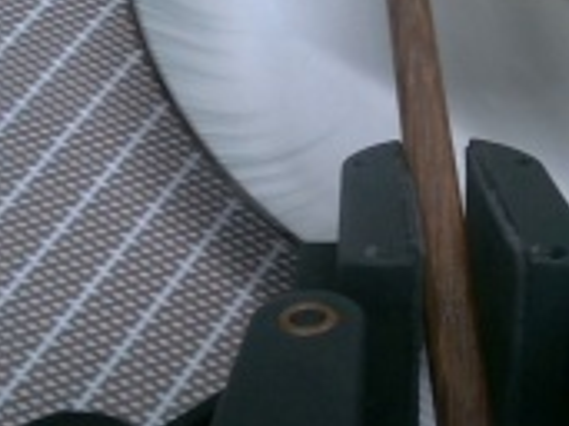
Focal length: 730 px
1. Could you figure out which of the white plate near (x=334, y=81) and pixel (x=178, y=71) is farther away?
white plate near (x=334, y=81)
